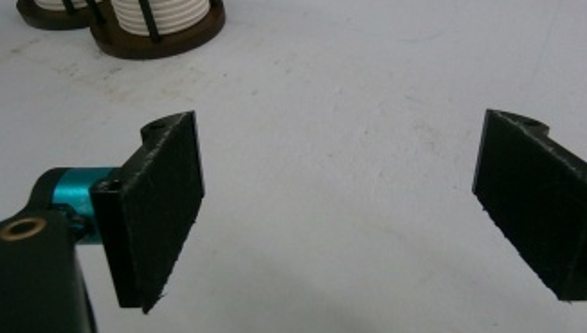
farther from camera: the surface at <370, 164> than the holder at <157, 38>? Return a boolean. -> false
Distance of the surface at <359, 62> from the lens in centimeters? Roughly is fine. Use a full sentence. -> The camera sees the surface at <359, 62> at a depth of 27 cm.
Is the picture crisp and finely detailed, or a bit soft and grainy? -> The picture is a bit soft and grainy.
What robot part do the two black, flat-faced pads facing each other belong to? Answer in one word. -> Gripper
Are the camera and the surface at <400, 4> separated by more than 20 cm? Return a boolean. -> true
Distance between the surface at <400, 4> and the holder at <157, 38> please
Answer in centimeters. Roughly is fine. Use a full sentence. -> The segment joining the surface at <400, 4> and the holder at <157, 38> has a length of 20 cm.
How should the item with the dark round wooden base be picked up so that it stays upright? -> Grip it firmly and keep it level
